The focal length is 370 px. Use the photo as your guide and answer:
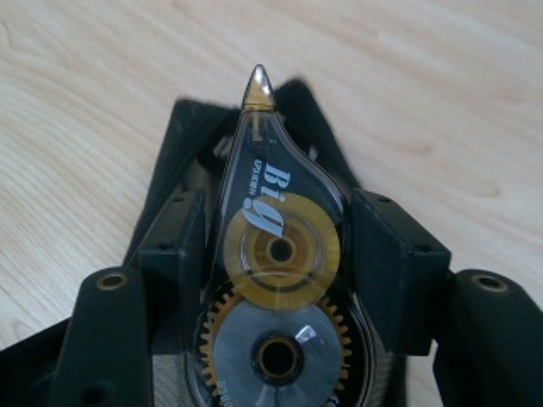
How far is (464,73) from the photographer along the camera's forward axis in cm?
24.6

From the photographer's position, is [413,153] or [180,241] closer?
[180,241]

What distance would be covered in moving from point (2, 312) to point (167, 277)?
0.582 ft

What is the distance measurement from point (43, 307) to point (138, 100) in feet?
0.46

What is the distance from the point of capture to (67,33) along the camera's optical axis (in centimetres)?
26.8

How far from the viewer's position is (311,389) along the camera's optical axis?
0.283ft

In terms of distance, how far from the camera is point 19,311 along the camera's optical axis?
0.620ft

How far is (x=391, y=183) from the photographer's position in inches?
8.52

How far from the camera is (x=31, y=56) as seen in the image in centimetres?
26.0

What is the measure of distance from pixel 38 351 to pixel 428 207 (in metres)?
0.20

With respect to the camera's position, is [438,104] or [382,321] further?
[438,104]

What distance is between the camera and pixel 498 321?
2.43 inches

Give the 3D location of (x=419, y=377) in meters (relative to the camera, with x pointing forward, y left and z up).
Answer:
(0.178, -0.069, -0.081)

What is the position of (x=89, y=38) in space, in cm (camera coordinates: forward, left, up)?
(26.5, 13.7, 12.5)

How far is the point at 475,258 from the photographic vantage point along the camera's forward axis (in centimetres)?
20.0

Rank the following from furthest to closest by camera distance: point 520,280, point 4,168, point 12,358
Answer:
1. point 4,168
2. point 520,280
3. point 12,358

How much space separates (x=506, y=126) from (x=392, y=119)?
0.215 ft

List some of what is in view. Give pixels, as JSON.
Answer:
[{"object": "clear teardrop-shaped correction-tape dispenser", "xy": [274, 255]}]
